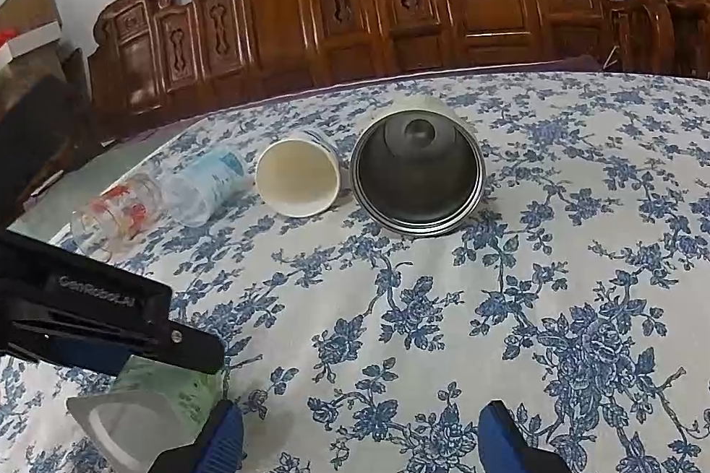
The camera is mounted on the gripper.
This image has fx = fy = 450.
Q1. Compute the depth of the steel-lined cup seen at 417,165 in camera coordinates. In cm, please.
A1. From the viewpoint of this photo, the steel-lined cup seen at 417,165 is 31.7 cm away.

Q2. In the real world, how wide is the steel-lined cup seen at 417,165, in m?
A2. Side to side, the width of the steel-lined cup seen at 417,165 is about 0.090 m.

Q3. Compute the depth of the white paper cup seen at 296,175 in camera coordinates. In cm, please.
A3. Seen from the camera, the white paper cup seen at 296,175 lies at a depth of 36.4 cm.

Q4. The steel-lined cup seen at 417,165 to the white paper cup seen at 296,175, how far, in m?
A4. From the steel-lined cup seen at 417,165 to the white paper cup seen at 296,175 it is 0.107 m.

